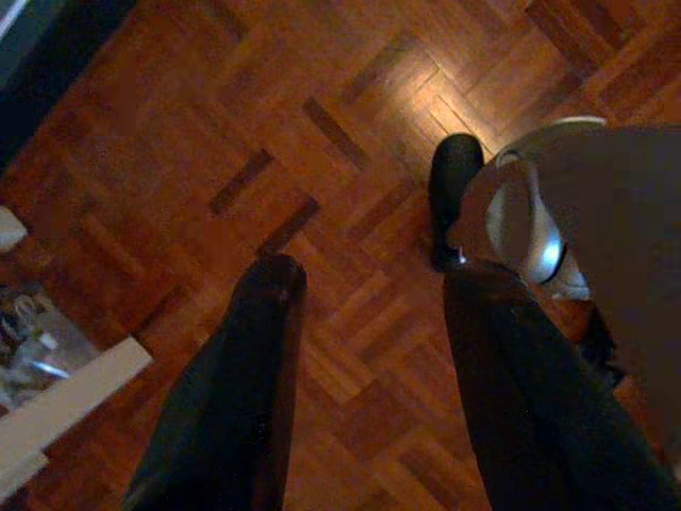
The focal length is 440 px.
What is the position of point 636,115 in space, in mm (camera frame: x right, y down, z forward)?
(394, -194, 576)

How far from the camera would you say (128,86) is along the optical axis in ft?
2.01

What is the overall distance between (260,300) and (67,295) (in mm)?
754

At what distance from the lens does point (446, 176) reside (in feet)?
1.88

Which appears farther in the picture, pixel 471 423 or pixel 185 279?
pixel 185 279

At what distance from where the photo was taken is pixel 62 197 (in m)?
0.66

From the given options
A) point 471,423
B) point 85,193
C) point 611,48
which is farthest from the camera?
point 85,193

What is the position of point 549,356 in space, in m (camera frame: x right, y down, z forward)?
(0.030, 0.015, 0.064)

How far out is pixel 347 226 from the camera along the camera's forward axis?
627 millimetres

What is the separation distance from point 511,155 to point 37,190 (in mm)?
698

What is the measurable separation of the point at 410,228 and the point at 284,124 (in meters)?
0.23

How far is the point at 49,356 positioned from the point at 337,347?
0.43 meters

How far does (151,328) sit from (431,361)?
0.45 metres

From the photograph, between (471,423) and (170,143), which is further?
(170,143)

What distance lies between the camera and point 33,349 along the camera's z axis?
2.060 feet

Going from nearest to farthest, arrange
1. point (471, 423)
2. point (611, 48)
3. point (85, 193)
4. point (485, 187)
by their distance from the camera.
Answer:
1. point (471, 423)
2. point (485, 187)
3. point (611, 48)
4. point (85, 193)

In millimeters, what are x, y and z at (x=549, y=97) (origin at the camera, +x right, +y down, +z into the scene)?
(277, -219, 579)

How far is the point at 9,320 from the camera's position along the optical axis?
624mm

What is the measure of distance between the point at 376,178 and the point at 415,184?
5.7cm

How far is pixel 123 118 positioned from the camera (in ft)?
2.04

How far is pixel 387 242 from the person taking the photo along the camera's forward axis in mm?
626

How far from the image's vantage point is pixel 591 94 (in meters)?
0.57

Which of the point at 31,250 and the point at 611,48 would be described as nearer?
the point at 611,48
